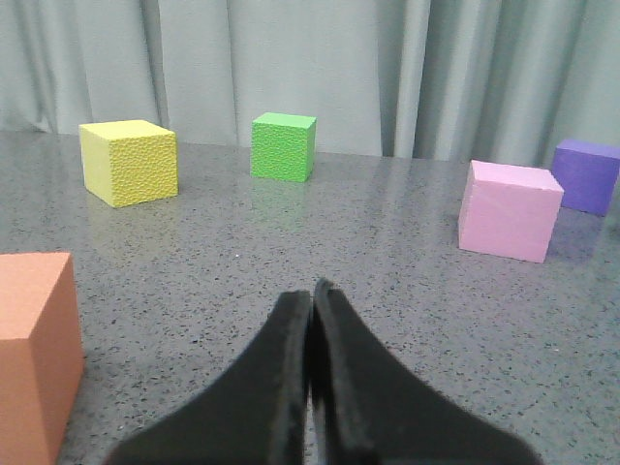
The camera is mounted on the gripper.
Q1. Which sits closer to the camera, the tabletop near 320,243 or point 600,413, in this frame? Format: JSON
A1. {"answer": "point 600,413"}

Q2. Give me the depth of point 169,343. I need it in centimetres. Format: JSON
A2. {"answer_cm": 24.7}

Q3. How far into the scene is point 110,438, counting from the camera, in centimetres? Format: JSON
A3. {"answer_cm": 19.0}

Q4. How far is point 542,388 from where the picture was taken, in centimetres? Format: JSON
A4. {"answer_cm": 23.6}

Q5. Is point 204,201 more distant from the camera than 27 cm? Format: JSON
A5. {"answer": true}

